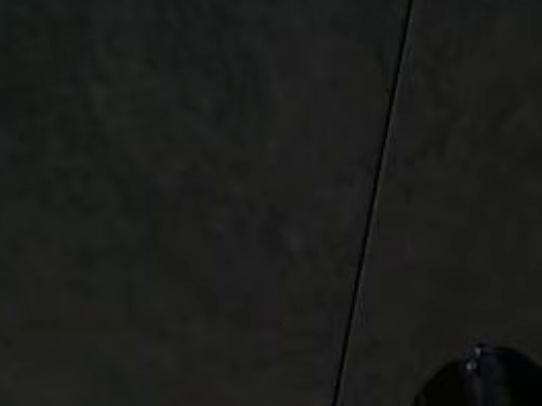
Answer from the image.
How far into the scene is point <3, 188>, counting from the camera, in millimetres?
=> 336 mm
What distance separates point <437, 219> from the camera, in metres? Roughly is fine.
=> 0.35 m
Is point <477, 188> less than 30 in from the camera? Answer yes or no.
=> Yes
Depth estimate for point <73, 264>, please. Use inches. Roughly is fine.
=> 15 in
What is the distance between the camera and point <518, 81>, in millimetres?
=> 296 mm
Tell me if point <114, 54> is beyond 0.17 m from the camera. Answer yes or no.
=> Yes
